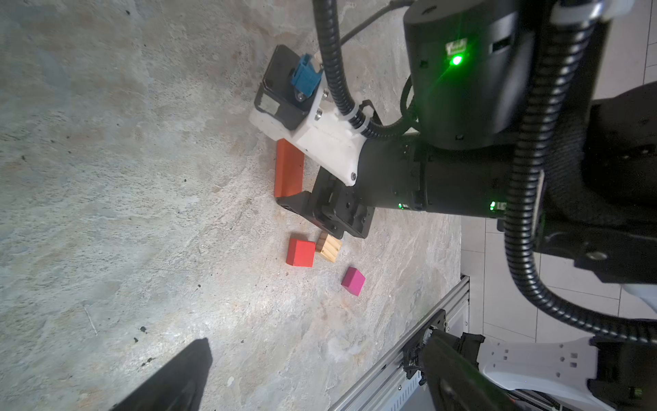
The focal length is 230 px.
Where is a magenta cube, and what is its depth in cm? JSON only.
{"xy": [354, 278], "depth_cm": 34.7}
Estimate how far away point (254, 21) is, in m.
0.236
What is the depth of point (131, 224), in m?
0.180
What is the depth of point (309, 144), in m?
0.162
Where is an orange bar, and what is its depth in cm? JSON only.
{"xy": [288, 183], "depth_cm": 26.1}
